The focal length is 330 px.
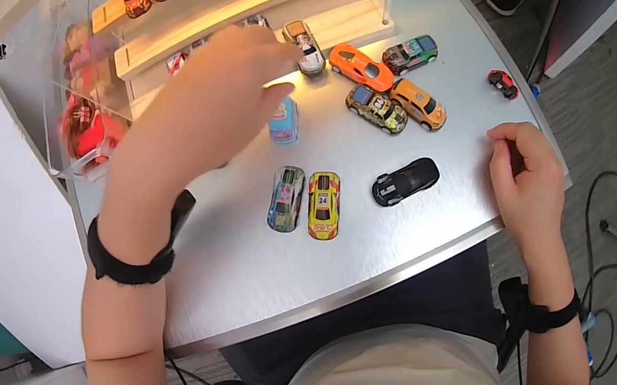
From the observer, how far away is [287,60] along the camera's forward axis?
0.233 m

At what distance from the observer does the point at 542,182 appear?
9.60 inches

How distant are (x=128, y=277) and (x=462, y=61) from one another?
0.400 metres

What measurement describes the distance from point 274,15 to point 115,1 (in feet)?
0.624

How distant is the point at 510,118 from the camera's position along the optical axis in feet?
1.048

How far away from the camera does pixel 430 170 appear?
0.312m

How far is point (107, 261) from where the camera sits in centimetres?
20.8

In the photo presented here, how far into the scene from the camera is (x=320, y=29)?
33.5 centimetres

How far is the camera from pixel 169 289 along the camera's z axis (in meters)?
0.348

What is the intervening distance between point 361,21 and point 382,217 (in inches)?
8.61

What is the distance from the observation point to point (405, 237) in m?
0.318

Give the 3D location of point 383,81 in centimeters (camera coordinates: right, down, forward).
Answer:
(8.0, -11.6, 32.7)

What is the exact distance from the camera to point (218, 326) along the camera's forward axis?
33.3 cm

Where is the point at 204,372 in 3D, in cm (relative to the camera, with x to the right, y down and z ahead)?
(-34.5, 62.3, 97.5)

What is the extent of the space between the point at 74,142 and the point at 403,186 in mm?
378

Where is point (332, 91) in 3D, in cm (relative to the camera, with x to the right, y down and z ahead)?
(2.7, -10.9, 34.7)

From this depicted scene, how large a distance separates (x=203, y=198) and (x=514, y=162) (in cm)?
33.4
